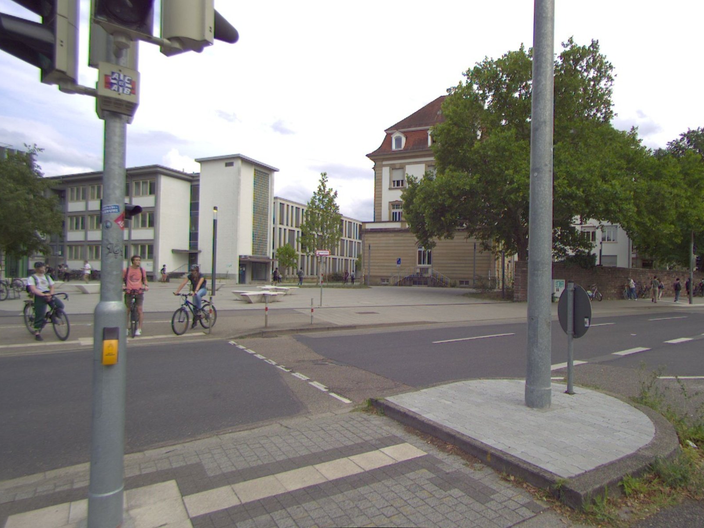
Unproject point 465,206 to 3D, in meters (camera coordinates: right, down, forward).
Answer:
(7.20, -3.48, 27.10)

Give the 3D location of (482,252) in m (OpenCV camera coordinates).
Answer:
(13.15, -1.11, 42.87)

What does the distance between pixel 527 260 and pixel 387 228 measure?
43.4 meters

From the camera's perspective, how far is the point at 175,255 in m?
47.6

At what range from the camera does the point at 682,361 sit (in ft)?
23.8

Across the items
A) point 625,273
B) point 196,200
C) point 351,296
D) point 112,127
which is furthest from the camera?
point 196,200

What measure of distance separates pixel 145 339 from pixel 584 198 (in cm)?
2205

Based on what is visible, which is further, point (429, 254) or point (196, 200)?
point (196, 200)

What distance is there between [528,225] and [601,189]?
2045 centimetres

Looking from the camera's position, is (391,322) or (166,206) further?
(166,206)

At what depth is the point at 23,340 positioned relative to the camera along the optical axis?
30.5 feet

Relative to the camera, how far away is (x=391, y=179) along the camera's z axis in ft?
185

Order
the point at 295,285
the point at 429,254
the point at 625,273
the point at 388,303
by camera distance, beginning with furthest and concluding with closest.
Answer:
the point at 429,254 → the point at 625,273 → the point at 295,285 → the point at 388,303

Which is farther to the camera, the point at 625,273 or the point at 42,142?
the point at 625,273

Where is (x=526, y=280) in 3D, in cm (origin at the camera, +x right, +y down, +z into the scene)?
(178, 17, 430)

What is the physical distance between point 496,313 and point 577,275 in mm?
14829

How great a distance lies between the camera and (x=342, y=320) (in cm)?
1312

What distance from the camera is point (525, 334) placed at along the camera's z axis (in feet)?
14.2

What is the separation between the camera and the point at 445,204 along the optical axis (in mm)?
26570

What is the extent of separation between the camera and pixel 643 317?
1531 centimetres

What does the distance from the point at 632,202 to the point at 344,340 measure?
21428mm

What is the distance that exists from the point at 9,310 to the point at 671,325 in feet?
64.1

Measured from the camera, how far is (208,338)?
33.1 ft
